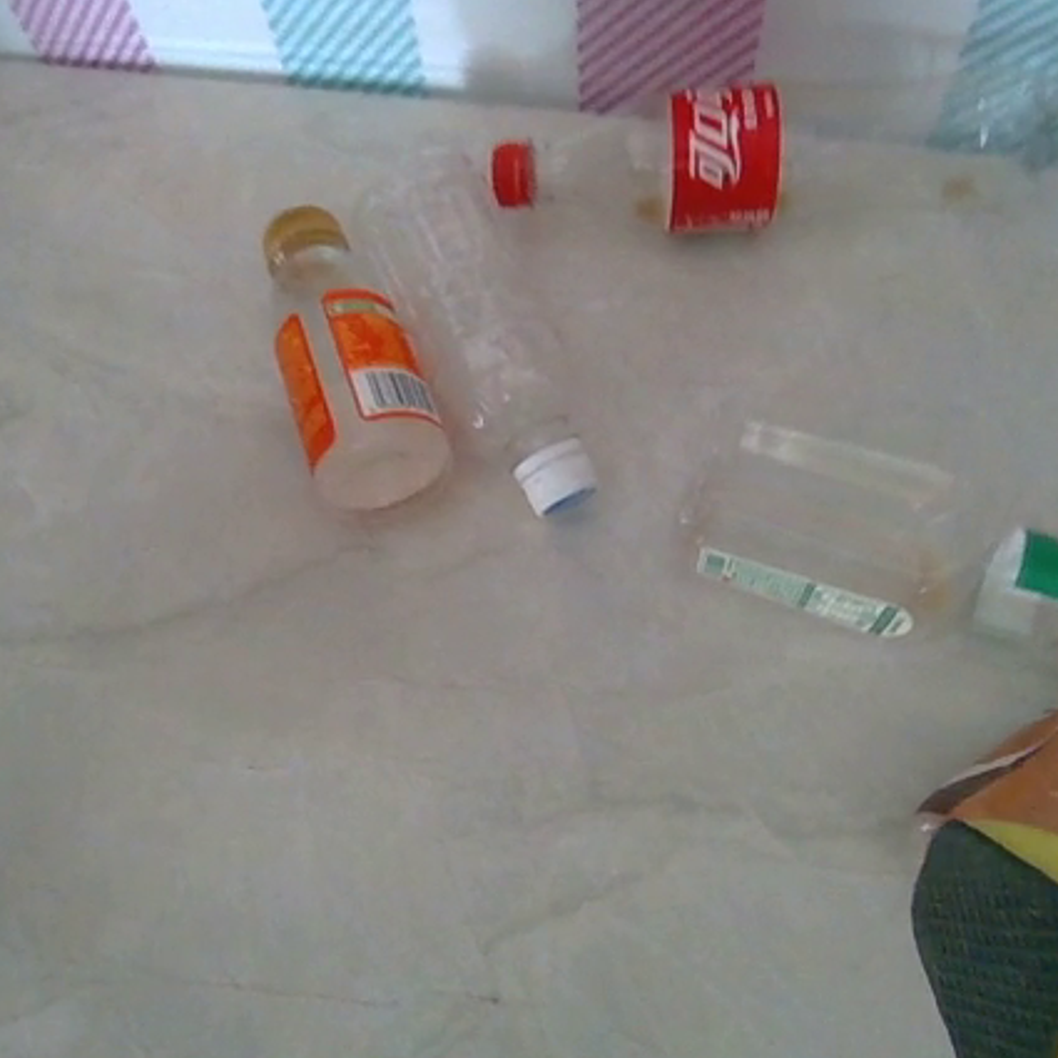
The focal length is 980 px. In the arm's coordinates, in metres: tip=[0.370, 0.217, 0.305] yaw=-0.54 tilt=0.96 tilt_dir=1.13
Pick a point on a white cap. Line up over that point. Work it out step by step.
White cap: at (556, 479)
Spot straight below the gripper: (545, 990)
Gap right in the image ~ 0.018 m
Gap up in the image ~ 0.187 m
Image right, in the arm's axes = (cos(yaw), sin(yaw)) = (cos(-0.54), sin(-0.54)) = (0.858, -0.514)
Image up, in the arm's axes = (-sin(yaw), cos(yaw)) = (0.514, 0.858)
Move = gap right * image right + gap up * image up = 0.018 * (0.858, -0.514) + 0.187 * (0.514, 0.858) = (0.112, 0.151) m
Goal = tip + move = (0.370, 0.217) + (0.112, 0.151) = (0.482, 0.368) m
Distance to move = sqrt(0.112**2 + 0.151**2) = 0.188 m
Lined up before the move (within 0.02 m)? 0.188 >= 0.02, so no
